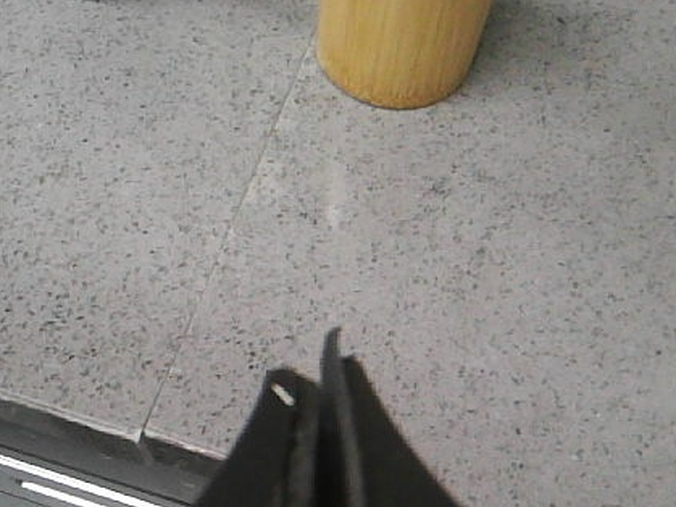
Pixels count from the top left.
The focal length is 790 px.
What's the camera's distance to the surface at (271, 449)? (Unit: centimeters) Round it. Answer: Approximately 9 cm.
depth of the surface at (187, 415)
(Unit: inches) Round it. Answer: Approximately 12 in.
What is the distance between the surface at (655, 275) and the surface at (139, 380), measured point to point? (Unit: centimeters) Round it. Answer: Approximately 22 cm.
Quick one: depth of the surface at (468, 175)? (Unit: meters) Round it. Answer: Approximately 0.37 m.
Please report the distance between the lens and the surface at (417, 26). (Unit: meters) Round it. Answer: Approximately 0.34 m.
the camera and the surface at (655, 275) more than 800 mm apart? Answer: No.
